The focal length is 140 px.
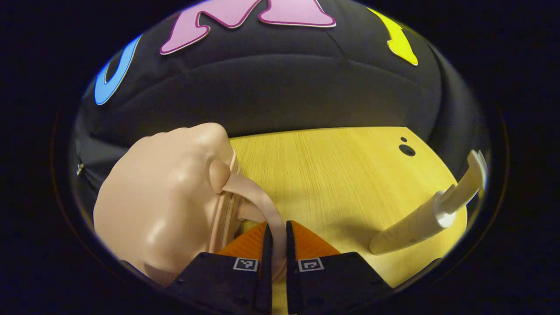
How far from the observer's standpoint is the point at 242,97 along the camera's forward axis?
273mm

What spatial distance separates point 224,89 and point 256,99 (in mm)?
77

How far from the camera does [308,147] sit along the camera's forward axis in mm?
313

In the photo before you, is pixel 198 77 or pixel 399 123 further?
pixel 399 123

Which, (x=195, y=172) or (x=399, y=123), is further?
(x=399, y=123)

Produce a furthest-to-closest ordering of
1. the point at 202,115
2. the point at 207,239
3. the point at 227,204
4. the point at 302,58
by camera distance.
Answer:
the point at 202,115
the point at 302,58
the point at 227,204
the point at 207,239

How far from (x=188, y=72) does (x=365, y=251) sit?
1.612 feet

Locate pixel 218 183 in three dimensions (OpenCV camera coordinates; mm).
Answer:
(-62, 25, 127)

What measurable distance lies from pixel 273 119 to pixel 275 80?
10.8 centimetres

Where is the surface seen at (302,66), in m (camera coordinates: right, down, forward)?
(0.038, -0.214, 0.223)

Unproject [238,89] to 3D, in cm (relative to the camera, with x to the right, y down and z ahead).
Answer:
(-9.5, -17.1, 25.7)

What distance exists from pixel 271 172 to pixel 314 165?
0.084 m

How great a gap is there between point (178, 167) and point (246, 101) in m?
0.237

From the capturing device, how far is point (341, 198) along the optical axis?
210mm

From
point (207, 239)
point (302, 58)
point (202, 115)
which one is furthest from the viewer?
point (202, 115)

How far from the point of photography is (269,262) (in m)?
0.067

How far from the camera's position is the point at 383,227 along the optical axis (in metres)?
0.158

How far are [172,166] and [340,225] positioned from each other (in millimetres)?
226

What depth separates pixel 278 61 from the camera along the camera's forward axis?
211 mm

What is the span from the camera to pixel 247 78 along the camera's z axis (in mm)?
238

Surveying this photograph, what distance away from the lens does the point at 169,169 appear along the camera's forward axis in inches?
3.97

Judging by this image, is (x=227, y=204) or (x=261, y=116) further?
(x=261, y=116)

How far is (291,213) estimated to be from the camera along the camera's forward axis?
20.4 centimetres
